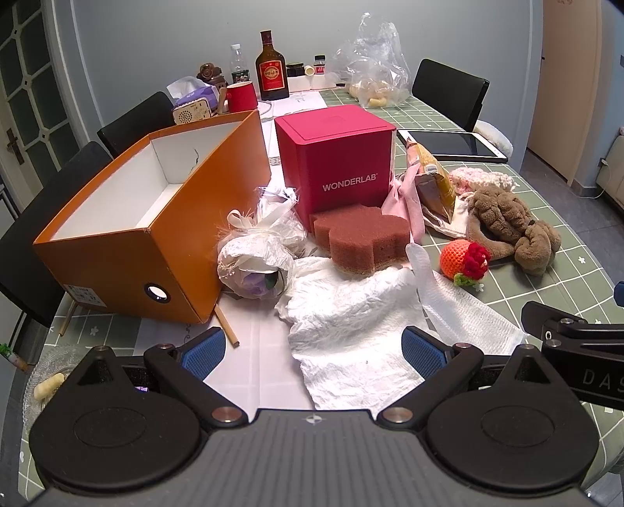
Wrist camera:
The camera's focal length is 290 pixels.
**In this picture, how far from the camera is the crumpled white paper at pixel 351,323? Use a full sentence.**
Looking through the camera, the crumpled white paper at pixel 351,323 is about 230mm away.

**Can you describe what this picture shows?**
A black gripper with blue pads faces a cluttered dining table holding an open orange box, a crimson box, sponges, white crumpled material, a tablet and a bottle, with black chairs around it.

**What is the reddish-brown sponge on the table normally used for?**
It is normally used for scrubbing and wiping surfaces clean.

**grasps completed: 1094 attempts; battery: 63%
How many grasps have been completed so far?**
1094 attempts

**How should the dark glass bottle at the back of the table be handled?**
Grip it firmly around the body and keep it upright, since glass can break if it is dropped.

**Work out which of the red box at pixel 335,156 and the orange box at pixel 152,230 is closer to the camera. Use a full sentence.**
Between the red box at pixel 335,156 and the orange box at pixel 152,230, the one closer to the camera is the orange box.

